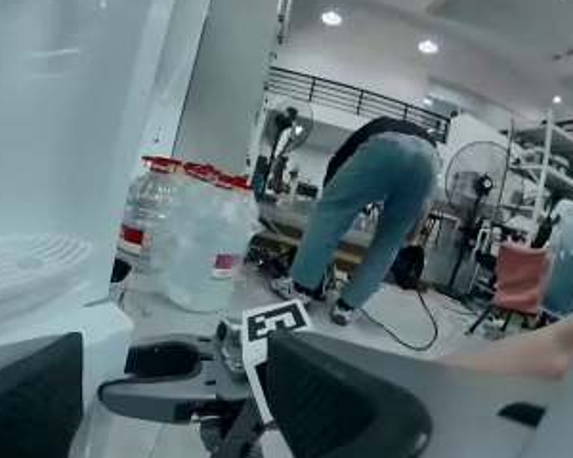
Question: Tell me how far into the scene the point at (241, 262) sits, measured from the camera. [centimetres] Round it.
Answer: 110 centimetres.

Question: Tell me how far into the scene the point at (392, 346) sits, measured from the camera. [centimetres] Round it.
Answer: 142 centimetres.

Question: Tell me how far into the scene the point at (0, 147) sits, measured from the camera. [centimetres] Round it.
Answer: 12 centimetres.

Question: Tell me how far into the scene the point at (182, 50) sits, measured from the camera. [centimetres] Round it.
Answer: 142 centimetres.

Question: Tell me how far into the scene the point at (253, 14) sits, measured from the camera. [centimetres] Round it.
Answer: 148 centimetres.

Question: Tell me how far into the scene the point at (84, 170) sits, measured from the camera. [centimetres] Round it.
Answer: 18 centimetres.

